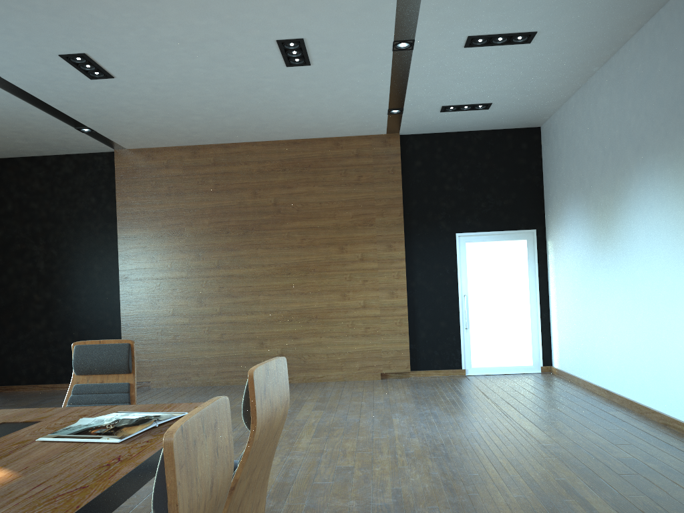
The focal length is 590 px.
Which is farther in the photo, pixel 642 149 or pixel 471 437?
pixel 642 149

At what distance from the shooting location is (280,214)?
9046 millimetres

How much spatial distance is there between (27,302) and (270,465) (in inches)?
334

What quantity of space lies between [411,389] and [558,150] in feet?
12.7

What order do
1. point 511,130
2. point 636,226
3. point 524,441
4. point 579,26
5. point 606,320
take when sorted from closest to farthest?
1. point 524,441
2. point 579,26
3. point 636,226
4. point 606,320
5. point 511,130

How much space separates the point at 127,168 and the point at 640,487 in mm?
8121

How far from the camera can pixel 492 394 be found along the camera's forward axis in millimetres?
7334

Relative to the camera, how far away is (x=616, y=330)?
21.3 ft

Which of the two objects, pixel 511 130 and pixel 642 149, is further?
pixel 511 130

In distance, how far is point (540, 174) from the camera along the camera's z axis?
29.3ft

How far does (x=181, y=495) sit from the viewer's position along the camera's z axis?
106 centimetres

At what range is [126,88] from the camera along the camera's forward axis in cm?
657

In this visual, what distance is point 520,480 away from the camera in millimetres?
4074

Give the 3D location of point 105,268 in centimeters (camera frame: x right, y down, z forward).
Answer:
(-371, -24, 929)

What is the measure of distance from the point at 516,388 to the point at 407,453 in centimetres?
330

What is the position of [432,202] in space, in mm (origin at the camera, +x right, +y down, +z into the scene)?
(1380, -1247, 9021)

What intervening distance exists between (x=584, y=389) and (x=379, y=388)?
8.61ft

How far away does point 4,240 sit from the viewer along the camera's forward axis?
9385 millimetres

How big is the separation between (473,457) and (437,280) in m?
4.58

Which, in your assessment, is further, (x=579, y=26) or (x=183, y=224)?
(x=183, y=224)

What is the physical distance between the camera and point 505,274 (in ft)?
29.4

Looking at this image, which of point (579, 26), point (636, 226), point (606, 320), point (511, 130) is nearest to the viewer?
point (579, 26)

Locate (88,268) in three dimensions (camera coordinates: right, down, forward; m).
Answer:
(-3.99, -0.25, 9.30)
